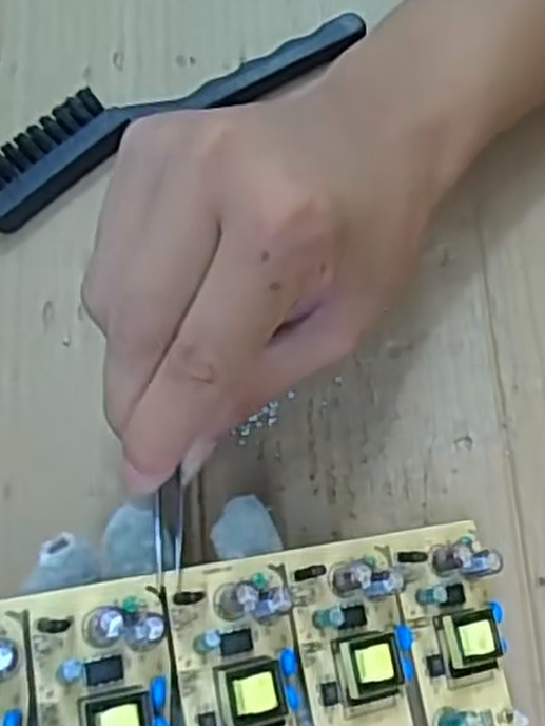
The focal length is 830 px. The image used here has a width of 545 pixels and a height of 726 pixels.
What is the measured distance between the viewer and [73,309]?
0.320 m

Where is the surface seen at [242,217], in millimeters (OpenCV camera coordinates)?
(-7, -36, 205)

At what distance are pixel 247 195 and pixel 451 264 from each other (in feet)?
0.444

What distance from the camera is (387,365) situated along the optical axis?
307 millimetres

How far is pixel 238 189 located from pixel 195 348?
0.136 ft

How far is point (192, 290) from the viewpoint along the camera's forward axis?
21.6cm

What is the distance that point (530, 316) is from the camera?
30.4 cm

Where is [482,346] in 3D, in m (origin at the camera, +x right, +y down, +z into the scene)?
(0.079, -0.006, 0.305)

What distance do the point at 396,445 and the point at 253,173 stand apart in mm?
130

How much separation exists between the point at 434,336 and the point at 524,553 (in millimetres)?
85

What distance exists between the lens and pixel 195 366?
215mm

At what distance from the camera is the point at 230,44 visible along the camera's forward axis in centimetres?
35.3

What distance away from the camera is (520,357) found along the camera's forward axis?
0.988ft

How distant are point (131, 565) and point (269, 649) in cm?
4.6

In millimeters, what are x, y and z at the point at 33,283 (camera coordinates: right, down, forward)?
(-90, -30, 325)

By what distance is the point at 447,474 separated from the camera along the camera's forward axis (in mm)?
292

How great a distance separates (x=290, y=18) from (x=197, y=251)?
188mm

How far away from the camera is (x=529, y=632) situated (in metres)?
0.270
